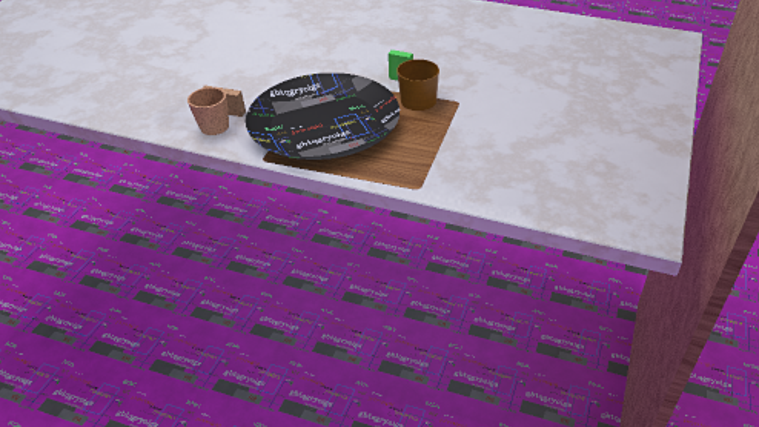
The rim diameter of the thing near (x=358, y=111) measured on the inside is 10 inches.
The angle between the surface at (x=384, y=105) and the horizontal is 26°.
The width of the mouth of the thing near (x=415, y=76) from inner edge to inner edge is 3 inches.
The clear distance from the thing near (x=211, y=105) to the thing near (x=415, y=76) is 11 inches.
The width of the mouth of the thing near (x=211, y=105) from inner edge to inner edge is 2 inches.
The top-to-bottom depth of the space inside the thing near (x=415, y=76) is 2 inches.
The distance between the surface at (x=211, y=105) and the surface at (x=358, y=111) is 10 inches.
